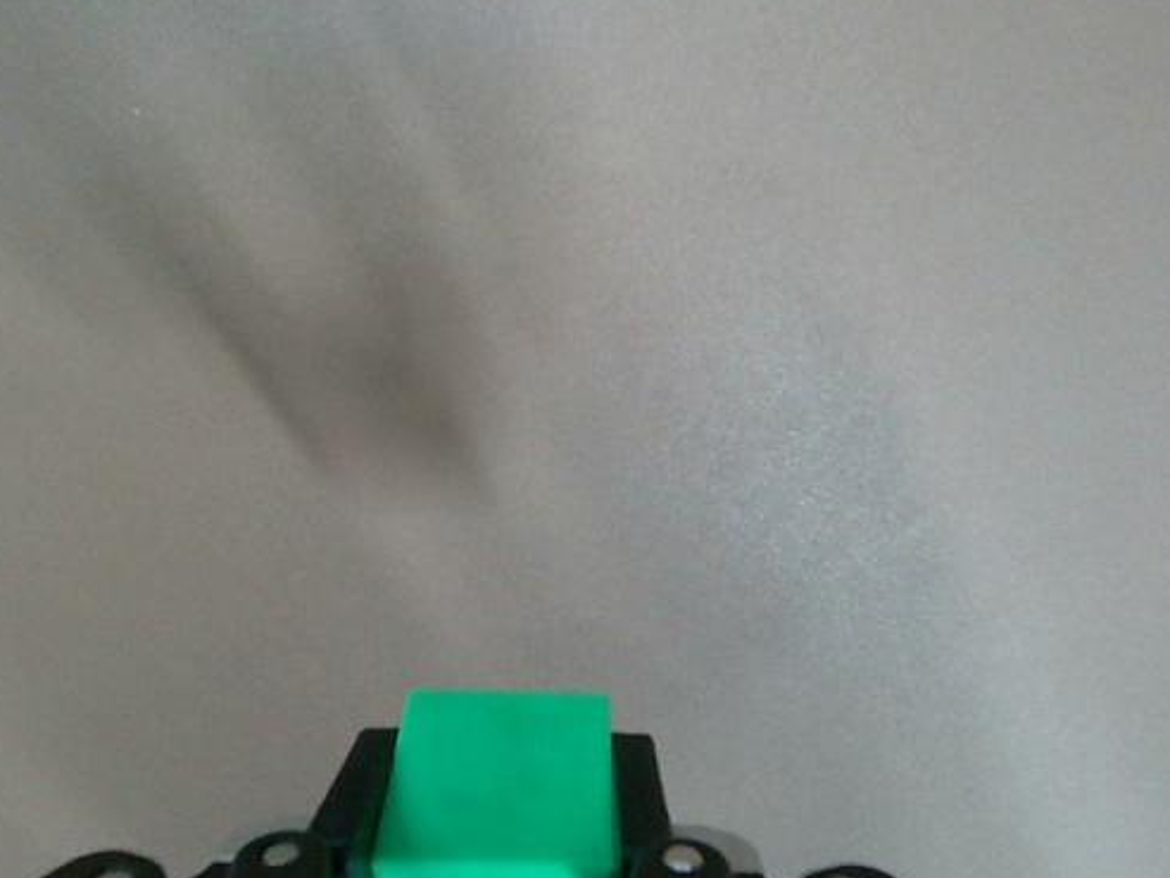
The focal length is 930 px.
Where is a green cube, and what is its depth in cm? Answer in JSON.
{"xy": [498, 848], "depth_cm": 12.5}
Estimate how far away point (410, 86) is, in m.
0.185
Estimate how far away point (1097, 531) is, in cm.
23.1
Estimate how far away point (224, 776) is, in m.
0.265
